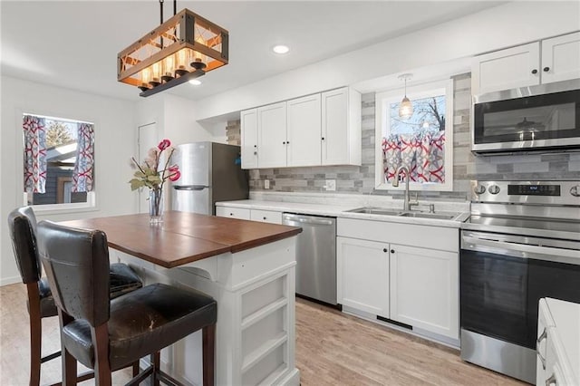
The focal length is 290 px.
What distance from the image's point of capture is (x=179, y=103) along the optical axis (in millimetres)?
4258

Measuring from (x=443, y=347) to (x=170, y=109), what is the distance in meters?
4.17

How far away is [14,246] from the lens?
1.40 metres

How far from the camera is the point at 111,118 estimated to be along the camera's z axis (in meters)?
4.39

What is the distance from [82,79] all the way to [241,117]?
1.96 metres

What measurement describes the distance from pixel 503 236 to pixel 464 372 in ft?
2.91

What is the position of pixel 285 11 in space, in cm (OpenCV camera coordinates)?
(-4, -134, 214)

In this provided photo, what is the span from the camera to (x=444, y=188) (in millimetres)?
2643

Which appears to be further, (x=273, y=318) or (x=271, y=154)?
(x=271, y=154)

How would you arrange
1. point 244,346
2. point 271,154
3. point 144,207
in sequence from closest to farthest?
point 244,346
point 271,154
point 144,207

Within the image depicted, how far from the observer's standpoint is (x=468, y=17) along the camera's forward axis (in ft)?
7.12

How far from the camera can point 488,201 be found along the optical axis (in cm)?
218

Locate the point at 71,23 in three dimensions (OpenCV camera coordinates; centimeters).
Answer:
(-174, -135, 230)

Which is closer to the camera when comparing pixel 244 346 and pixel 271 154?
pixel 244 346

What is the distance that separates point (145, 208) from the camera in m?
4.55

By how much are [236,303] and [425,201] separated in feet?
6.88

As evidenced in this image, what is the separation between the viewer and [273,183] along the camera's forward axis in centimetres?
391

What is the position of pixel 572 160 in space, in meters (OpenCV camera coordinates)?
(2.03, -0.23, 2.09)

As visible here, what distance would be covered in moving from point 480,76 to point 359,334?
7.04 ft

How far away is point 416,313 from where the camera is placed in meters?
2.20

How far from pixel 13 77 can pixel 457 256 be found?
199 inches

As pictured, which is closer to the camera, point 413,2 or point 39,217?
point 413,2

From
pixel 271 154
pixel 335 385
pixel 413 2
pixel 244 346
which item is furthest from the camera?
pixel 271 154
